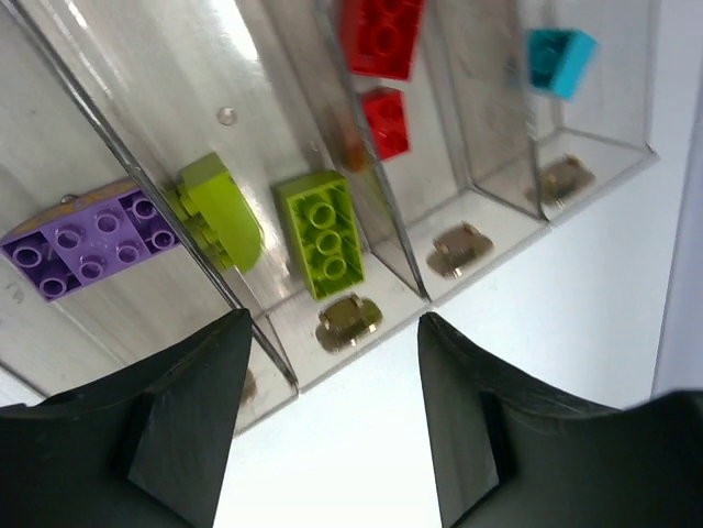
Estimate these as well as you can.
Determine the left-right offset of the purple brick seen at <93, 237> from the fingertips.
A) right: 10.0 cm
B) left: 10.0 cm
B) left: 10.0 cm
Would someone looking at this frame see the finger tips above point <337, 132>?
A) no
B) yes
A) no
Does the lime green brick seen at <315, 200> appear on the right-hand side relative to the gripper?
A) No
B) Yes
A) No
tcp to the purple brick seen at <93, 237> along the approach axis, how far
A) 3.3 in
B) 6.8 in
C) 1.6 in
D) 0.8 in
C) 1.6 in
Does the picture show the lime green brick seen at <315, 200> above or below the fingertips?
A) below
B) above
B) above
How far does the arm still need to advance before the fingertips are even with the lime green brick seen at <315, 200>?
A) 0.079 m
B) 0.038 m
A) 0.079 m
